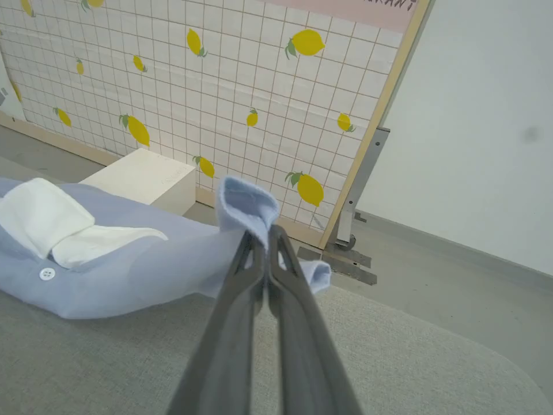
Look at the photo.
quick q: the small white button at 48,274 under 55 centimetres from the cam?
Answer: Yep
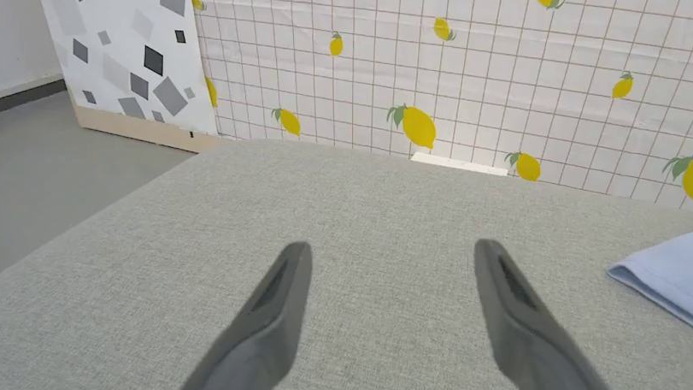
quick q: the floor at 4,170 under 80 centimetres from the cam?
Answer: Nope
